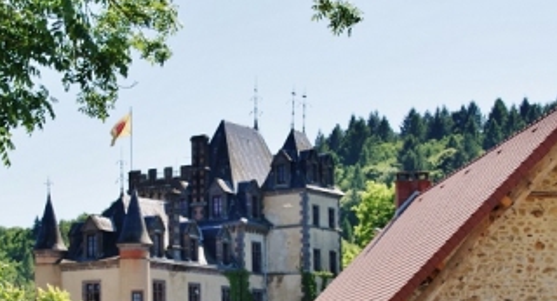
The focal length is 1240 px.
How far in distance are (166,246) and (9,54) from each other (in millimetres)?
52634

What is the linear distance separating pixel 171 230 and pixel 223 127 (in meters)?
9.23

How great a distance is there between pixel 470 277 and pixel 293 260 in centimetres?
5017

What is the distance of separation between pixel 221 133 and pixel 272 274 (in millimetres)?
8789

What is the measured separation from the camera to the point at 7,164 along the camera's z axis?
1257 centimetres

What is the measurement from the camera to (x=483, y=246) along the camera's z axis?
19855 mm

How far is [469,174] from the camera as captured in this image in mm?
25608

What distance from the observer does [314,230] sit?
70.6 metres

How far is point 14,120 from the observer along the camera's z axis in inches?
458

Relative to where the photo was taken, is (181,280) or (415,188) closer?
(415,188)

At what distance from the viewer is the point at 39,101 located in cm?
1178

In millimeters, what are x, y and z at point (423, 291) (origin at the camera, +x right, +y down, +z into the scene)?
(2209, 2147, 18850)

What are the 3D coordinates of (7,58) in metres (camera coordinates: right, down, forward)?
(-2.55, -0.87, 11.60)

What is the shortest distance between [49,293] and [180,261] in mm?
12064

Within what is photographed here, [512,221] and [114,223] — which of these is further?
[114,223]

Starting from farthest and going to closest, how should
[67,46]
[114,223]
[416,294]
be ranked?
[114,223] > [416,294] > [67,46]

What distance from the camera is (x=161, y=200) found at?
67.9 m

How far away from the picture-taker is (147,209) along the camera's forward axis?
6387 cm

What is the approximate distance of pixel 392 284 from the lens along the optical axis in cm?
1988

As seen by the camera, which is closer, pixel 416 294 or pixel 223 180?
pixel 416 294

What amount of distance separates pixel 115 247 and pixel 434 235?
43.0 metres

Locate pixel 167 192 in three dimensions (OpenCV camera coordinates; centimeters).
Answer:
(-622, 235, 6932)

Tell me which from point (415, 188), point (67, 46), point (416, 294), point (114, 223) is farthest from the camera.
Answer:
point (114, 223)
